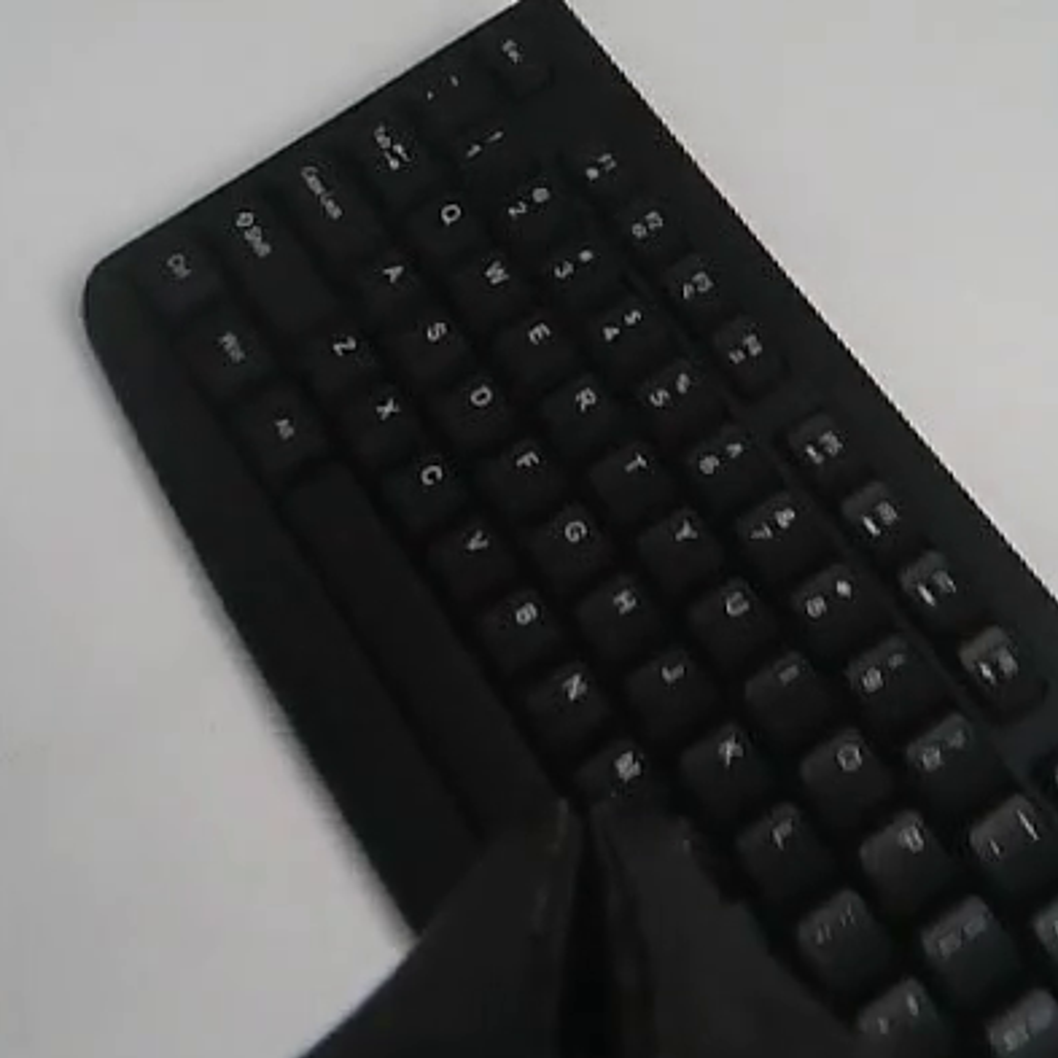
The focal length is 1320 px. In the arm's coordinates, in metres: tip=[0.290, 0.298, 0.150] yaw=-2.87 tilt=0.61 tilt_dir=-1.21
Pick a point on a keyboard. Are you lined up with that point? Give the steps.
Keyboard: pixel (547, 499)
Spot straight below the gripper: (605, 950)
Offset right in the image ≈ -0.012 m
Offset up in the image ≈ 0.094 m
Image right, in the arm's axes = (cos(yaw), sin(yaw)) = (cos(-2.87), sin(-2.87)) = (-0.963, -0.268)
Image up, in the arm's axes = (-sin(yaw), cos(yaw)) = (0.268, -0.963)
Move = offset right × image right + offset up × image up = -0.012 × (-0.963, -0.268) + 0.094 × (0.268, -0.963) = (0.037, -0.087) m
Goal = tip + move = (0.290, 0.298) + (0.037, -0.087) = (0.327, 0.211) m
Length of the move = √(0.037² + (-0.087)²) = 0.095 m
Lined up (within 0.02 m)? 0.095 ≥ 0.02, so no
